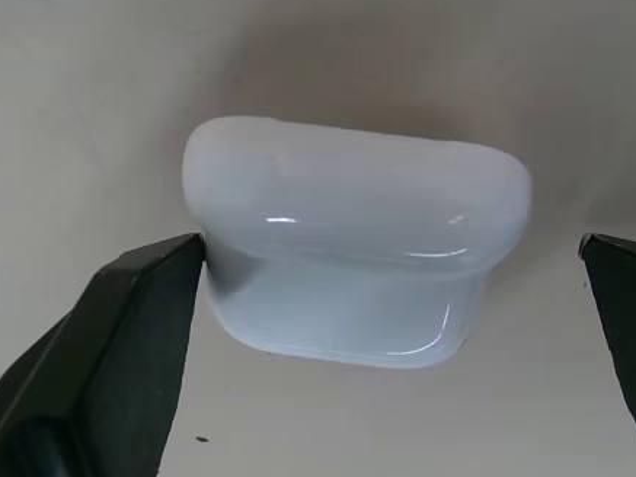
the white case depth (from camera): 3.3 inches
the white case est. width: 1.8 inches
